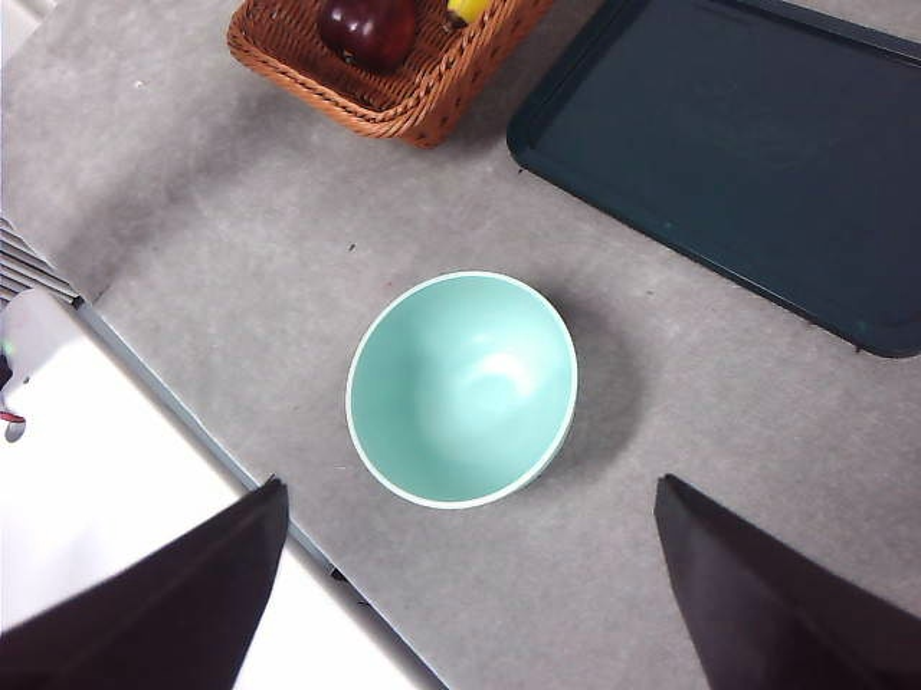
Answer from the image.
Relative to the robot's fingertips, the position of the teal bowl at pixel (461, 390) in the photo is higher.
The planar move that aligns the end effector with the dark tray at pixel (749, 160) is 15 centimeters to the right and 4 centimeters up.
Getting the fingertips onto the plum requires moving 7 centimeters to the left, 11 centimeters up and 36 centimeters forward.
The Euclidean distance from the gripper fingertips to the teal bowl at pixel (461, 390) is 25 centimeters.
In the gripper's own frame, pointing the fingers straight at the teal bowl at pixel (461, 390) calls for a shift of 1 centimeter to the left and 9 centimeters down.
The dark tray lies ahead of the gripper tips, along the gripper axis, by 27 centimeters.
